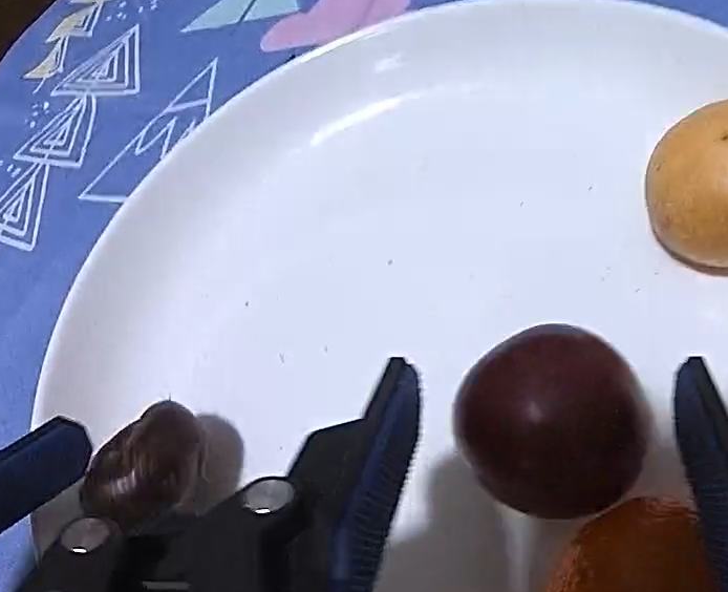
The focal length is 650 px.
Need the camera-distance difference: the point at (x=34, y=300) minus the point at (x=420, y=548). Reply in plain English. Roughly 13.0 cm.
Need the camera-distance difference: the point at (x=526, y=588) minus the point at (x=699, y=534). Reply in plain English. Roughly 4.3 cm.
Need the camera-distance difference: the point at (x=305, y=168) minus the point at (x=702, y=465). Reply in plain English. Roughly 14.2 cm.
Please compute the straight-line distance between the point at (x=34, y=300) and the point at (x=699, y=534). Reply in plain English. Somewhere around 29.0 cm.
